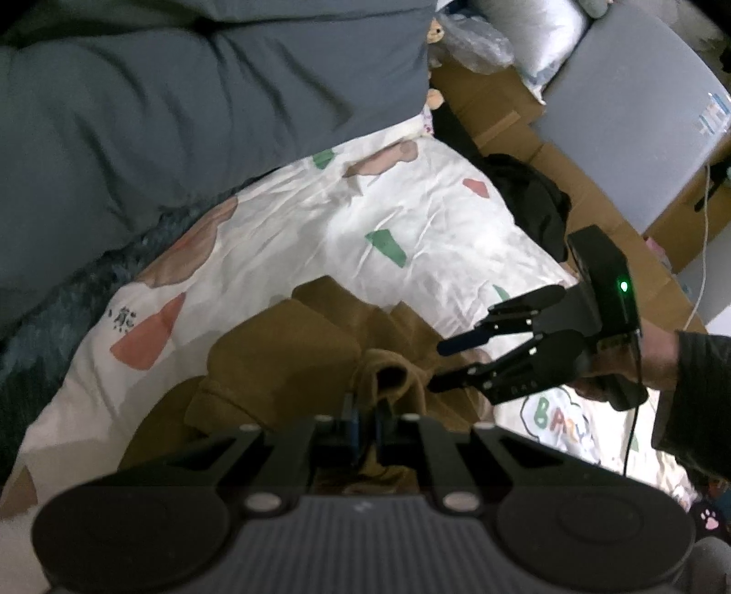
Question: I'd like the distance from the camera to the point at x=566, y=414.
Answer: 42.4 centimeters.

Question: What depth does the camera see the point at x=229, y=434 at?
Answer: 8.7 centimeters.

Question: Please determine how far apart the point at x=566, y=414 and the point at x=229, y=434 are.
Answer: 48.4 centimeters.

